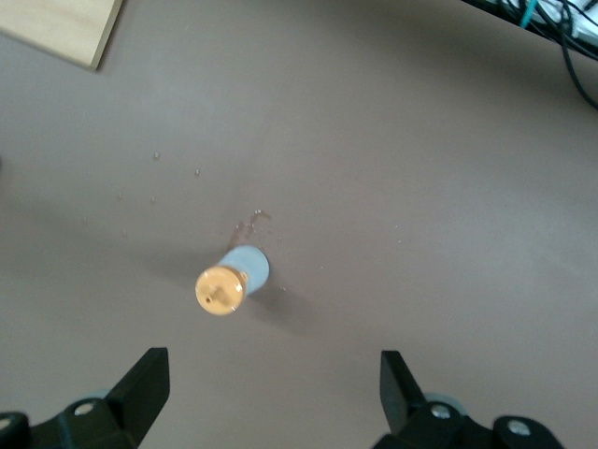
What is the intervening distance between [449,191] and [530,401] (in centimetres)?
34.6

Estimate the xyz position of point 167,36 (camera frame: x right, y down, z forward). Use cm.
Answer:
(-20.3, -28.7, 54.5)

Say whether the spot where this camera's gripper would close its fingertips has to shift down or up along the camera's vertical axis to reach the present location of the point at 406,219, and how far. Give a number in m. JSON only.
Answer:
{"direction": "up", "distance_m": 0.070}

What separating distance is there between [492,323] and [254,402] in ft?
1.274

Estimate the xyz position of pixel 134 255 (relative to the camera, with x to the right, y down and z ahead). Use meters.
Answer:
(-0.263, 0.047, 0.566)

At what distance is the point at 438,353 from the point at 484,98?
0.387m

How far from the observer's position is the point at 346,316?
55.4 cm

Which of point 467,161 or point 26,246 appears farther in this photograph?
point 26,246

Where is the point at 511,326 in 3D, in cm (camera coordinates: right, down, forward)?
(31.9, 15.3, 54.4)

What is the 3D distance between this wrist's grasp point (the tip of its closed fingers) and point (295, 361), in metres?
0.425

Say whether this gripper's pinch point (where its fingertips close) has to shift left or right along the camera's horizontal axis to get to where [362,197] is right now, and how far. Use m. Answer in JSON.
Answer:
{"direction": "right", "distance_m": 0.102}

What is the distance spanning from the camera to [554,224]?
0.534 metres

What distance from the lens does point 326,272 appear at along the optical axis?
1.813 ft

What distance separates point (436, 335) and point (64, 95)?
68.3 cm

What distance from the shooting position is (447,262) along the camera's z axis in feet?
1.784

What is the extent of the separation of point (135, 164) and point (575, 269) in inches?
26.99

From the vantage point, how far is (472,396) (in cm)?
55.2

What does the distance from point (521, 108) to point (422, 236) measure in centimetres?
23.5

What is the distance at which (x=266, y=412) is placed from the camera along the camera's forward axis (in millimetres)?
568

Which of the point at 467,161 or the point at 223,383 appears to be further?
the point at 223,383

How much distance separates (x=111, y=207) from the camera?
1.848 feet

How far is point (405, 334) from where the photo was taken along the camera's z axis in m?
0.552

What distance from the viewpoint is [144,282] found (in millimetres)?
567

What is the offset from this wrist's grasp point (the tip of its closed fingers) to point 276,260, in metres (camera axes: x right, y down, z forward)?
(-0.028, -0.007, 0.391)
